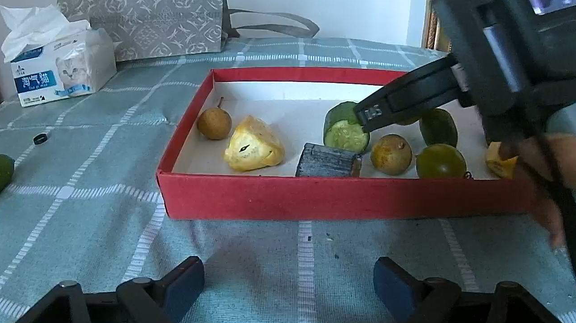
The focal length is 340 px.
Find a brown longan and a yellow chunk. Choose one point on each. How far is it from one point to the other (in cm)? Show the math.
Brown longan: at (214, 122), depth ≈ 25.4 cm
Yellow chunk: at (253, 151), depth ≈ 21.5 cm
Difference across the image ≈ 4.4 cm
Depth difference = 25.4 - 21.5 = 3.9 cm
Straight-line distance = √(difference across the image² + depth difference²) = √(4.4² + 3.9²) = 5.9 cm
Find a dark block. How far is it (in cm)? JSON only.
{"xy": [328, 162], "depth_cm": 18.4}
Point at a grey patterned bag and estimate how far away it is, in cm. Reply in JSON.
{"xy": [149, 16], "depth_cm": 43.7}
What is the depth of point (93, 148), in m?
0.260
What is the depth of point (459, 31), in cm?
8.7
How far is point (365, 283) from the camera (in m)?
0.160
